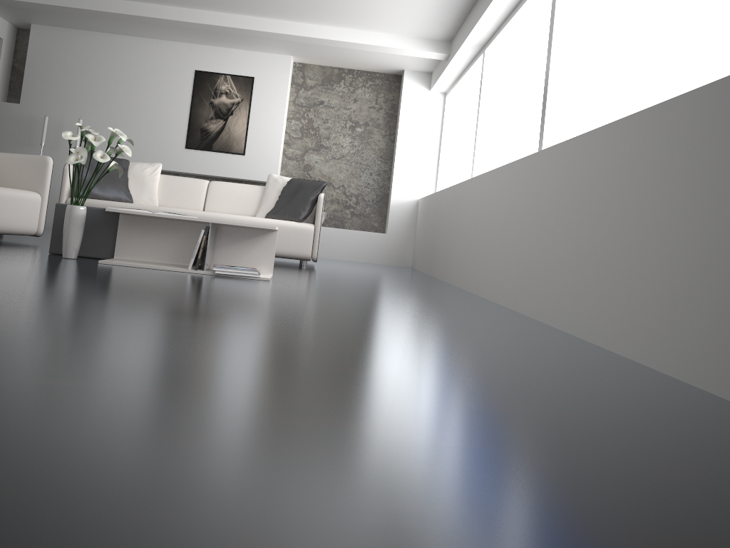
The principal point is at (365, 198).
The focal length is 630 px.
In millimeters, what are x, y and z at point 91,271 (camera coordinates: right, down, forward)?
(-1338, 356, 3071)

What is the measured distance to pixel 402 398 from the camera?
125 cm

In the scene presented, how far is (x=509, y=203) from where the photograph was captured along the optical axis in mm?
3810

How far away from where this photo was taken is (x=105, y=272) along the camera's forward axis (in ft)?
10.1

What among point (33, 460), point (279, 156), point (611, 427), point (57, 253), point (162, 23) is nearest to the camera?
point (33, 460)

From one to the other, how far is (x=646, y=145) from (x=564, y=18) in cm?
210

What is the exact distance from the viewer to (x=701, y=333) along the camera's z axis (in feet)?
5.73

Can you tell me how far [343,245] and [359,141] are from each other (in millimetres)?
1403

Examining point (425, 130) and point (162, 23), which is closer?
point (162, 23)

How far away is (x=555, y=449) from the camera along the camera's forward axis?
1.03 m

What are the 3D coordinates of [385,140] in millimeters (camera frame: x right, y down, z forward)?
(268, -759, 8266)

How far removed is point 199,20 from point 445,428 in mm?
6269

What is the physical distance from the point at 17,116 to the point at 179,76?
2031mm

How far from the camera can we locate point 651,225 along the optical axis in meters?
2.08

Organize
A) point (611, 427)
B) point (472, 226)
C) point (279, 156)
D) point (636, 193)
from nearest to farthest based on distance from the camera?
point (611, 427) < point (636, 193) < point (472, 226) < point (279, 156)

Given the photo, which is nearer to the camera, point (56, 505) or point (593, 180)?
point (56, 505)

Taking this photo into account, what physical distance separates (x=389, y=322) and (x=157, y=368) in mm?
1222

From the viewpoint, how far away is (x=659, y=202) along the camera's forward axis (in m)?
2.05

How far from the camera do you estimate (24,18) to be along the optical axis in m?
7.62

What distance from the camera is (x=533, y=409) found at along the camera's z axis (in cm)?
128

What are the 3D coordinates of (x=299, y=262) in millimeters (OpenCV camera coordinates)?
(-629, 619, 6049)

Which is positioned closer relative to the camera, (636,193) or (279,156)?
(636,193)

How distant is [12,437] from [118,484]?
0.21 meters
